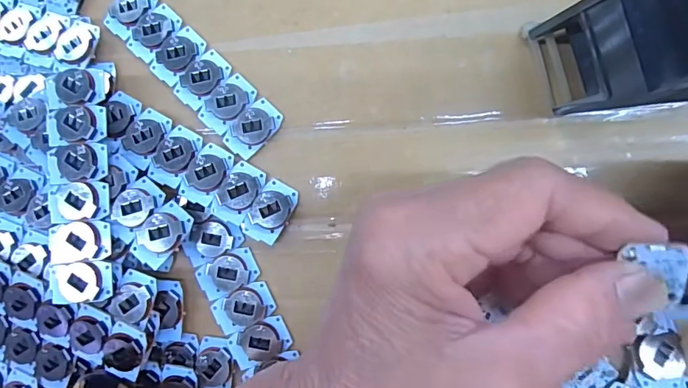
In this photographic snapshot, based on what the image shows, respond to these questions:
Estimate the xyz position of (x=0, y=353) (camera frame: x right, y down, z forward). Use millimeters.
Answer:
(-171, 79, 206)

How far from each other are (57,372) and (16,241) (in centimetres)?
6.6

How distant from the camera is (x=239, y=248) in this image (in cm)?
21.8

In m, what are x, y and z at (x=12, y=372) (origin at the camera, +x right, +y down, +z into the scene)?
(-0.164, 0.088, 0.206)

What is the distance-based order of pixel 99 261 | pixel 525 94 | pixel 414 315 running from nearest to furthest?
pixel 414 315, pixel 99 261, pixel 525 94

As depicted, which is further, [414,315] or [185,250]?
[185,250]

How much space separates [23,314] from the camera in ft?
0.642

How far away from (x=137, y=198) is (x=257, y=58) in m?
0.089

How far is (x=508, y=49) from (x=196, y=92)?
0.149 m

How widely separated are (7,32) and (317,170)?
17.7 centimetres

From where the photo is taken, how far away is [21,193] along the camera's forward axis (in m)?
0.201

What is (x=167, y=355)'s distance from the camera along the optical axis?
218mm

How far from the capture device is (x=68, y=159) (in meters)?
0.191

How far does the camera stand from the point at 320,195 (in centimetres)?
21.7

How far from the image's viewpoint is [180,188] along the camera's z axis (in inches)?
8.27

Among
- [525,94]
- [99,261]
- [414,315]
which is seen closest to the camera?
[414,315]

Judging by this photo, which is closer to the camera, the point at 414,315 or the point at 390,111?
the point at 414,315

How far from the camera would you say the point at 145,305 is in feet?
0.642

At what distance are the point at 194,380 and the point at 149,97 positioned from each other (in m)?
0.142

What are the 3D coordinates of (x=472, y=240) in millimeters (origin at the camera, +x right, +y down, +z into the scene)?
(35, 13, 133)

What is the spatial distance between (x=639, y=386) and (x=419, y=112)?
146mm

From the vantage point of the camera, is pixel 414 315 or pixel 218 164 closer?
pixel 414 315

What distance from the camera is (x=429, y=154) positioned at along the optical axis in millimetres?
216
